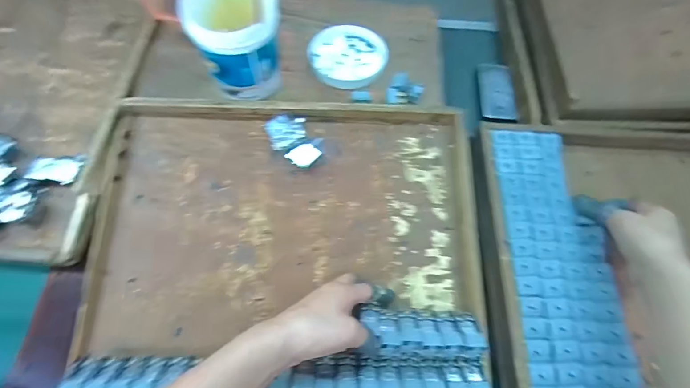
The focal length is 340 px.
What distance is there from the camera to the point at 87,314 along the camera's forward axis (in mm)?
421

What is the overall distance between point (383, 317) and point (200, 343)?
23.0 cm

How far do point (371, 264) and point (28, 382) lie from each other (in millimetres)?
443

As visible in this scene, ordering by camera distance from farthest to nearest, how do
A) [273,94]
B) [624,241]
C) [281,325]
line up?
[273,94] → [624,241] → [281,325]

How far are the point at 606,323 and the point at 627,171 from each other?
0.760 ft

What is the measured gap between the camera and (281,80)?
1.742 feet

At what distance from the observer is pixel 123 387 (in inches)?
14.34

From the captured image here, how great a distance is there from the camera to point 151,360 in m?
0.397

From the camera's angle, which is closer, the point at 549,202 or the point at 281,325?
the point at 281,325

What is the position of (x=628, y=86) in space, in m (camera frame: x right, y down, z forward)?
(0.472, -0.179, 0.567)

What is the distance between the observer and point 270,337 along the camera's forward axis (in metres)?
0.303

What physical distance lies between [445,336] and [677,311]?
0.703 ft

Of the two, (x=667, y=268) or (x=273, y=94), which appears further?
(x=273, y=94)

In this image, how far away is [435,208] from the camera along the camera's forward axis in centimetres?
48.4

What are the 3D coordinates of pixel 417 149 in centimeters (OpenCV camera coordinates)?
(10.6, -6.5, 49.8)

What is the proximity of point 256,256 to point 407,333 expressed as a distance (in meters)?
0.214

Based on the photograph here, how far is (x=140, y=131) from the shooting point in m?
0.480

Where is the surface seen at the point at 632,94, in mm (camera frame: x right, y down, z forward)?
(480, -167, 569)

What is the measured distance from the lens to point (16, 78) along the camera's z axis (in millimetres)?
552

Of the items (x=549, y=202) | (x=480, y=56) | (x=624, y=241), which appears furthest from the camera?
(x=480, y=56)

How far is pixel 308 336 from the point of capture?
12.49 inches

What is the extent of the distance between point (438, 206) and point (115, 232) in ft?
1.441

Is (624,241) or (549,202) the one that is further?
(549,202)
